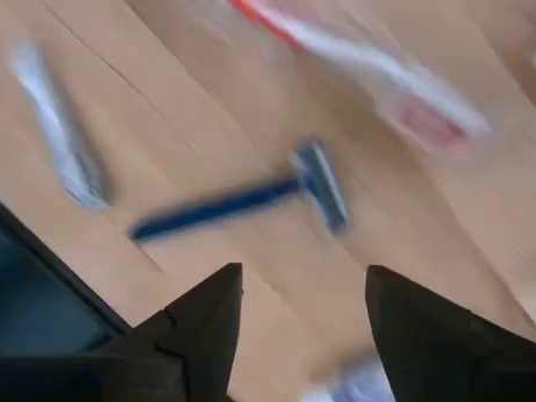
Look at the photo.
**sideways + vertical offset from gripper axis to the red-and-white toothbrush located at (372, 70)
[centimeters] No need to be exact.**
right: 3 / up: 6

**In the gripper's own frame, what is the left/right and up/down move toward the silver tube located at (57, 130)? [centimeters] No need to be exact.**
left: 12 / up: 3

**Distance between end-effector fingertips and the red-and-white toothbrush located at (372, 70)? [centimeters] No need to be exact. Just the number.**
8

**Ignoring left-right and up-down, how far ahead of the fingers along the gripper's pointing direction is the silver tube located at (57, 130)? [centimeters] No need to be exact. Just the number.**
10

